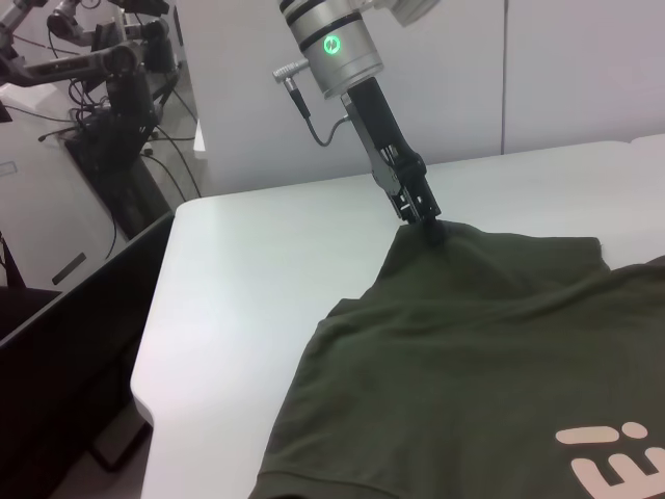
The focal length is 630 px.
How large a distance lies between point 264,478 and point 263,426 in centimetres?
6.2

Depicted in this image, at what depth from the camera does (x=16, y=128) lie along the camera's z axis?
5.492ft

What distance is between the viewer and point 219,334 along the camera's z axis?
0.530 meters

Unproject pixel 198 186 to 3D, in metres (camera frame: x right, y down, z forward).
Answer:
(-0.474, -0.224, 2.143)

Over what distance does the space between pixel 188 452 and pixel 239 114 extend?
1.689ft

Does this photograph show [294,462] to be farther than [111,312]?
No

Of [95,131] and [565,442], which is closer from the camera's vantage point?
[565,442]

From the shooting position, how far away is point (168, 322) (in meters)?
0.557

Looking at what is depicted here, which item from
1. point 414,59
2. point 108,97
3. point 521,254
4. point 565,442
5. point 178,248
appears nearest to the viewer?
point 565,442

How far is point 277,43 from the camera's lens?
2.560ft

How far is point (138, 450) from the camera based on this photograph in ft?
2.353

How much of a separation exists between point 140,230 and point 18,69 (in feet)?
1.814

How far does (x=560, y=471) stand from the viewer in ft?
1.149

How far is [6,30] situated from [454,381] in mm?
1389

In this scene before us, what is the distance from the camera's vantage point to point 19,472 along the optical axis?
63.2 centimetres

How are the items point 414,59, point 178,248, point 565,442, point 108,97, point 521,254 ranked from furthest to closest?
point 108,97, point 414,59, point 178,248, point 521,254, point 565,442

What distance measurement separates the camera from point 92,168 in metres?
1.773

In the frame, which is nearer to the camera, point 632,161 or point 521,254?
point 521,254

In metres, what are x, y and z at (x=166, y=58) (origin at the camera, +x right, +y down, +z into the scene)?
(-0.531, -0.599, 1.961)

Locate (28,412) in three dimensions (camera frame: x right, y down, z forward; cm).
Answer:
(-29.9, 15.4, 61.3)

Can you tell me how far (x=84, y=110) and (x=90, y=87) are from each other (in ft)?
0.271

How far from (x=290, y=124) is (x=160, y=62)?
49.09 inches

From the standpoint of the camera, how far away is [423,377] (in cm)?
43.1
